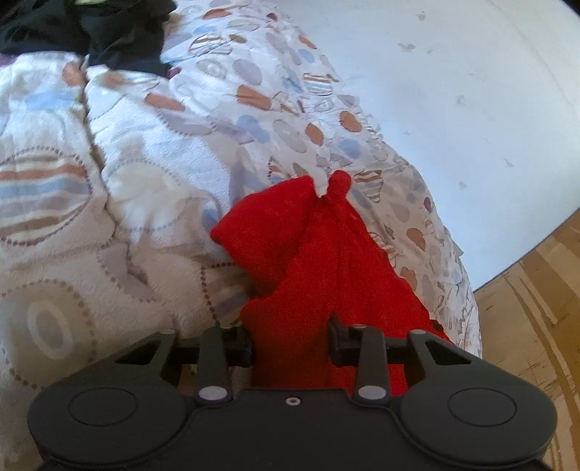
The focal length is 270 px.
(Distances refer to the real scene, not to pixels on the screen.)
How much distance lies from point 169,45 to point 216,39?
0.276 ft

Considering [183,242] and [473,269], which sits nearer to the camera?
[183,242]

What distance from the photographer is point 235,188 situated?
0.694 ft

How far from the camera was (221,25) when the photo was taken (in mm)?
381

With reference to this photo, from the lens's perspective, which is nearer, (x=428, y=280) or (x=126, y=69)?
(x=126, y=69)

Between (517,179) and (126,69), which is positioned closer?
(126,69)

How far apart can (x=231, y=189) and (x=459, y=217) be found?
1.49 metres

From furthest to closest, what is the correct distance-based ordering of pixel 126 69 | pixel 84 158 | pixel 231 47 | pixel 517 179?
pixel 517 179 > pixel 231 47 > pixel 126 69 > pixel 84 158

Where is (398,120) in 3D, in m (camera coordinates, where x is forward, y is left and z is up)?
(1.263, -0.565, 0.698)

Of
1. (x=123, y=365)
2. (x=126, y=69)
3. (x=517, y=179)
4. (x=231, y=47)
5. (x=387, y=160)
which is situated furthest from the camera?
(x=517, y=179)

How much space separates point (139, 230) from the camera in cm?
14.7

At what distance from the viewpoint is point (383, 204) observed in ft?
1.76

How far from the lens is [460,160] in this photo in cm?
121.3

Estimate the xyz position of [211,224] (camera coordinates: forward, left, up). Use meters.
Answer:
(0.185, 0.057, 0.018)

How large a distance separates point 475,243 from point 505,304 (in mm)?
410

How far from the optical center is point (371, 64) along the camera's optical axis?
1.19 meters

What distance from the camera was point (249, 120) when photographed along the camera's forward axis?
32.5 cm

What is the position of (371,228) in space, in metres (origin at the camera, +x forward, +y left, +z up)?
(0.413, -0.122, 0.034)

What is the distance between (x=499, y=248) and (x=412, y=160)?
0.75 m

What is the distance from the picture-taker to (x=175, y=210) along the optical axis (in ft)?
0.55

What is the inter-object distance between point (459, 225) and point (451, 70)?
2.937 feet

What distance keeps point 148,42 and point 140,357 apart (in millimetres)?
457

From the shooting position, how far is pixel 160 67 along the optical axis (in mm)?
278
